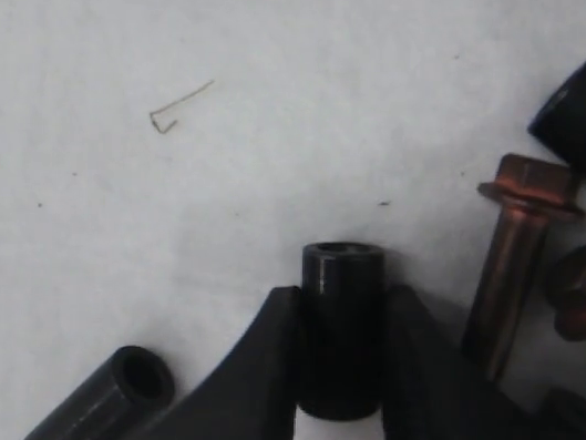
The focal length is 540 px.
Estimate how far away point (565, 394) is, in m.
0.113
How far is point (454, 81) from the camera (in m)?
0.120
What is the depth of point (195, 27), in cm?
13.2
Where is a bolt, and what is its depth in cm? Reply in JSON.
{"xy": [536, 191], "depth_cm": 10.3}
